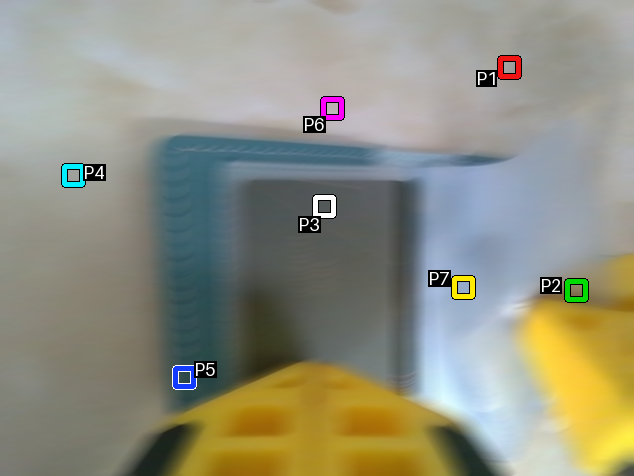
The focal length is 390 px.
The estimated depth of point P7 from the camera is 13.5 centimeters.
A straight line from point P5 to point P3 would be 5.3 centimeters long.
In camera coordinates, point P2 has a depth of 10.3 centimeters.
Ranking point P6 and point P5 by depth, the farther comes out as point P6.
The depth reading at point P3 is 10.2 centimeters.
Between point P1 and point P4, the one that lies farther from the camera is point P1.
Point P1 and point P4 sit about 16.2 centimeters from each other.
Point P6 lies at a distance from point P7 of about 7.5 centimeters.
